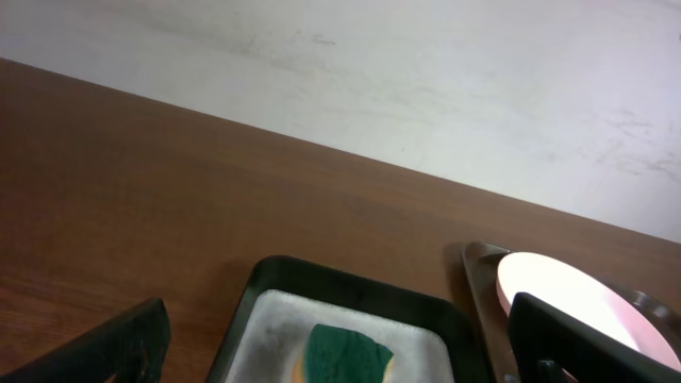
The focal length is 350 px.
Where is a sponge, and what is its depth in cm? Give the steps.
Position in the image: (344, 357)
Edges: (302, 353), (392, 353)
Size in pixels = 392 − 302 = 90 px
Actual size ≈ 6.5 cm
Distance = focal length × actual size ÷ size in pixels = 350 × 6.5 ÷ 90 = 25.3 cm
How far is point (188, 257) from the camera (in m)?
0.320
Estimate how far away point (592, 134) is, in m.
0.607
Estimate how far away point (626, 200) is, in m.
0.669
